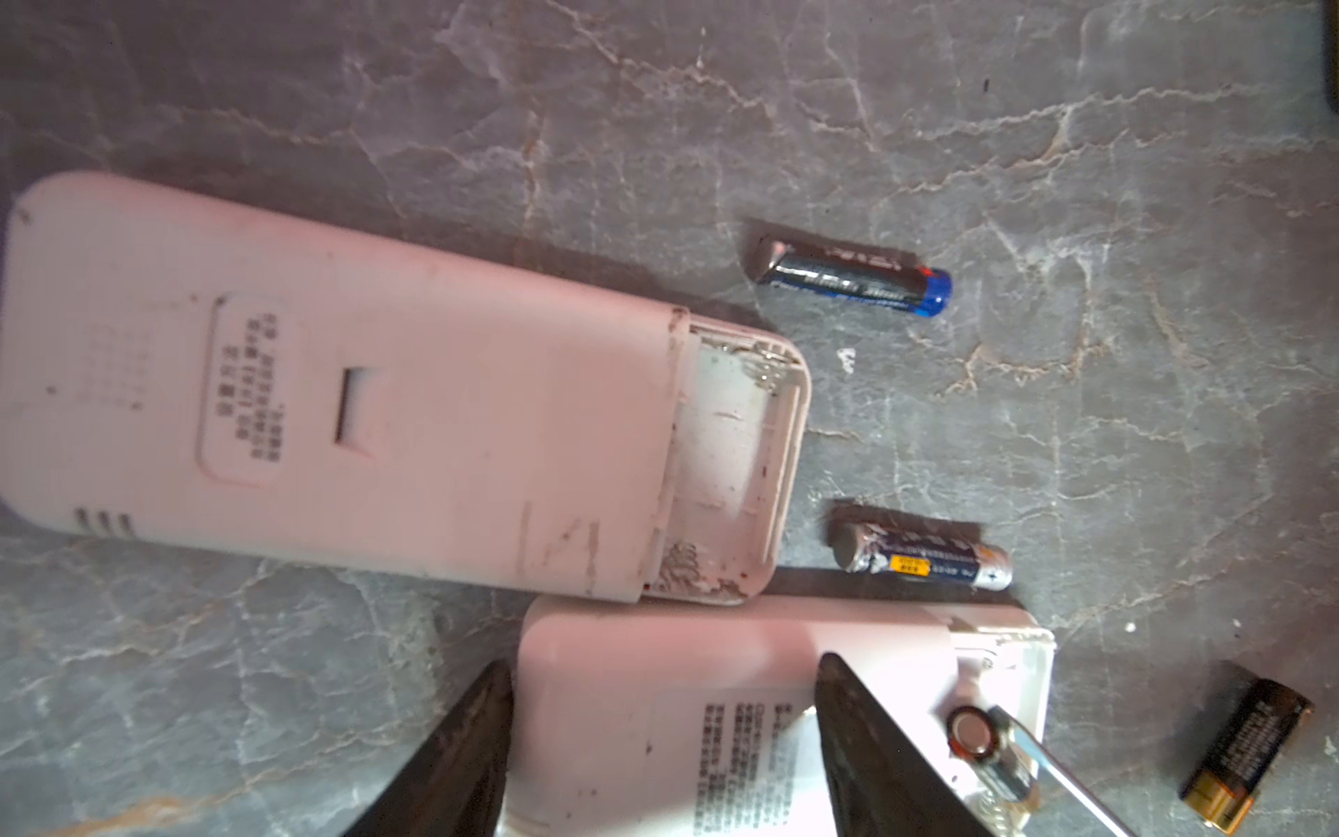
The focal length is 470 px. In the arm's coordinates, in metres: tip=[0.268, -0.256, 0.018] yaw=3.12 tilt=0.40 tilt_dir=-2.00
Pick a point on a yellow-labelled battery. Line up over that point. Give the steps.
Yellow-labelled battery: pixel (919, 563)
Where the gripper would land: (660, 688)
Gap right in the picture ≈ 0.060 m
Gap up in the picture ≈ 0.018 m
Picture right, in the arm's axes = (cos(yaw), sin(yaw)) = (cos(3.12), sin(3.12)) = (-1.000, 0.022)
Picture up, in the arm's axes = (-sin(yaw), cos(yaw)) = (-0.022, -1.000)
Move = gap right * picture right + gap up * picture up = 0.060 * (-1.000, 0.022) + 0.018 * (-0.022, -1.000) = (-0.060, -0.017) m
Target = tip + move = (0.268, -0.256) + (-0.060, -0.017) = (0.208, -0.273) m
Distance to move = sqrt((-0.060)^2 + (-0.017)^2) = 0.062 m
Lined up already (within 0.02 m)? 0.062 >= 0.02, so no
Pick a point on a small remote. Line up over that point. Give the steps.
Small remote: pixel (696, 637)
Where the gripper would land: (660, 688)
Gap right in the picture ≈ 0.007 m
Gap up in the picture ≈ 0.009 m
Picture right, in the arm's axes = (cos(yaw), sin(yaw)) = (cos(3.12), sin(3.12)) = (-1.000, 0.022)
Picture up, in the arm's axes = (-sin(yaw), cos(yaw)) = (-0.022, -1.000)
Move = gap right * picture right + gap up * picture up = 0.007 * (-1.000, 0.022) + 0.009 * (-0.022, -1.000) = (-0.007, -0.009) m
Target = tip + move = (0.268, -0.256) + (-0.007, -0.009) = (0.261, -0.265) m
Distance to move = sqrt((-0.007)^2 + (-0.009)^2) = 0.011 m
Lined up already (within 0.02 m)? 0.011 < 0.02, so yes
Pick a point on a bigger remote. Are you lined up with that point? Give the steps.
Bigger remote: pixel (398, 405)
Where the gripper would land: (660, 688)
Gap right in the picture ≈ -0.045 m
Gap up in the picture ≈ 0.053 m
Picture right, in the arm's axes = (cos(yaw), sin(yaw)) = (cos(3.12), sin(3.12)) = (-1.000, 0.022)
Picture up, in the arm's axes = (-sin(yaw), cos(yaw)) = (-0.022, -1.000)
Move = gap right * picture right + gap up * picture up = -0.045 * (-1.000, 0.022) + 0.053 * (-0.022, -1.000) = (0.044, -0.054) m
Target = tip + move = (0.268, -0.256) + (0.044, -0.054) = (0.312, -0.310) m
Distance to move = sqrt(0.044^2 + (-0.054)^2) = 0.070 m
Lined up (within 0.02 m)? 0.070 >= 0.02, so no
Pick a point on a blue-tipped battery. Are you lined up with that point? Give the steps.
Blue-tipped battery: pixel (851, 280)
Where the gripper would land: (660, 688)
Gap right in the picture ≈ 0.040 m
Gap up in the picture ≈ 0.076 m
Picture right, in the arm's axes = (cos(yaw), sin(yaw)) = (cos(3.12), sin(3.12)) = (-1.000, 0.022)
Picture up, in the arm's axes = (-sin(yaw), cos(yaw)) = (-0.022, -1.000)
Move = gap right * picture right + gap up * picture up = 0.040 * (-1.000, 0.022) + 0.076 * (-0.022, -1.000) = (-0.042, -0.075) m
Target = tip + move = (0.268, -0.256) + (-0.042, -0.075) = (0.226, -0.331) m
Distance to move = sqrt((-0.042)^2 + (-0.075)^2) = 0.086 m
Lined up (within 0.02 m)? 0.086 >= 0.02, so no
